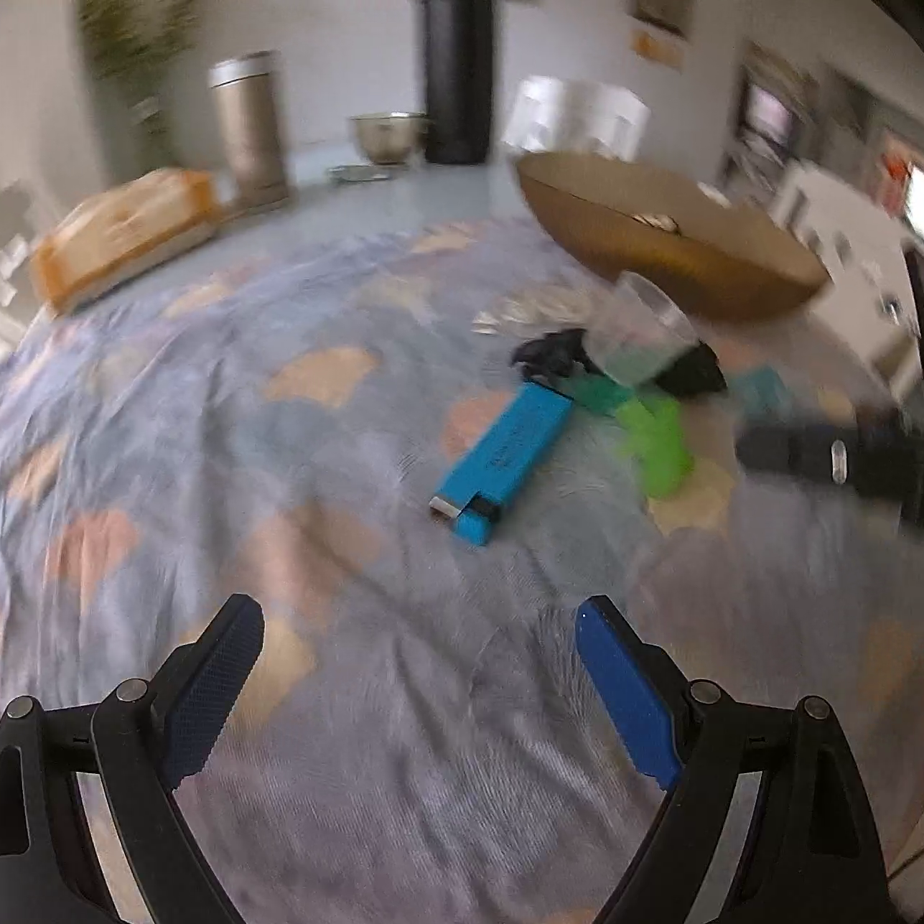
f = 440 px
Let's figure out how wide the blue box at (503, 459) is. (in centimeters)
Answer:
2.3 centimeters
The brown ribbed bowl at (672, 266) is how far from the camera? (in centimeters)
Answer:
18.8 centimeters
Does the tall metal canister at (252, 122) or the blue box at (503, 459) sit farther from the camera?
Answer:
the tall metal canister
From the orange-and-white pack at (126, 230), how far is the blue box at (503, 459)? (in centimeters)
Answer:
38.6 centimeters
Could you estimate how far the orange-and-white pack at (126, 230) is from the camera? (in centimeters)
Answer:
28.7 centimeters
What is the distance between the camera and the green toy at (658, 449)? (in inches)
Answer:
5.9 inches
